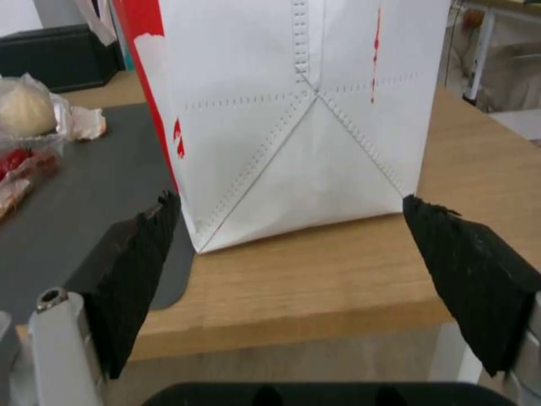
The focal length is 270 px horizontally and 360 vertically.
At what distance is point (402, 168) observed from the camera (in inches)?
9.30

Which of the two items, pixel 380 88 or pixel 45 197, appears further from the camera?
pixel 45 197

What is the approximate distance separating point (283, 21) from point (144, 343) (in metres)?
0.201

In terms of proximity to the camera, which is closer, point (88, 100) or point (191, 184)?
point (191, 184)

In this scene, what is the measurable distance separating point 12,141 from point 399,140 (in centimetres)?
50.3

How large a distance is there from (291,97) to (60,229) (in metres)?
0.273

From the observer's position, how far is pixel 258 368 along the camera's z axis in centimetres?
94.6

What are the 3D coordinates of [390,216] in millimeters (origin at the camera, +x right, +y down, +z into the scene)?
(118, 10, 273)

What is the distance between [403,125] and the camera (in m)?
0.219

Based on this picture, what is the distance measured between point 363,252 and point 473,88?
1392 mm

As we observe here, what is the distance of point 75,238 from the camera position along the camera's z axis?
0.924ft

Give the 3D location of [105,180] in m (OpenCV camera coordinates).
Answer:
(-0.216, -0.023, 0.353)

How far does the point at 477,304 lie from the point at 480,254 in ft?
0.041

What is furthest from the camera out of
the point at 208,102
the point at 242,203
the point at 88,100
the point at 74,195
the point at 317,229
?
the point at 88,100

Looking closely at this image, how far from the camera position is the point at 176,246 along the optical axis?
0.860 feet

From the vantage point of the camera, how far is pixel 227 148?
0.211m

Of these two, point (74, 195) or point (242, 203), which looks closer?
point (242, 203)

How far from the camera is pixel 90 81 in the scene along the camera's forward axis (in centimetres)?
64.1

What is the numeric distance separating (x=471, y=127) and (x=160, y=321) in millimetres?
429

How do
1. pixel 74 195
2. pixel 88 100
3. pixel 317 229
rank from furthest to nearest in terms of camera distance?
pixel 88 100 → pixel 74 195 → pixel 317 229

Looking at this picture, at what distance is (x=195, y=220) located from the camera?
23.8cm

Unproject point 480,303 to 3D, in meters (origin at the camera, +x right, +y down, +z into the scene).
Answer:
(0.066, 0.024, 0.086)

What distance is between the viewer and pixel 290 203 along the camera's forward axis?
23.3 centimetres
